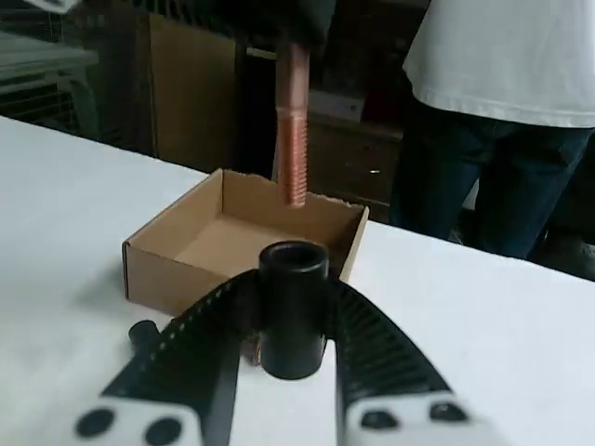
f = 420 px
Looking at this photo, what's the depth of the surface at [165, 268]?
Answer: 28.3cm
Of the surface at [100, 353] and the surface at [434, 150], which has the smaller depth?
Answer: the surface at [100, 353]
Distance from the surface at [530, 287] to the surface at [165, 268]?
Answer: 34.1cm
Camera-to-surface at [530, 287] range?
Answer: 41.2cm
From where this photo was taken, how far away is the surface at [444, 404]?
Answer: 7.7cm
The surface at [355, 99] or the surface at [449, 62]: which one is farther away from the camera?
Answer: the surface at [355, 99]
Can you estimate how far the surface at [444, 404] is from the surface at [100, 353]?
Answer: 25.0cm
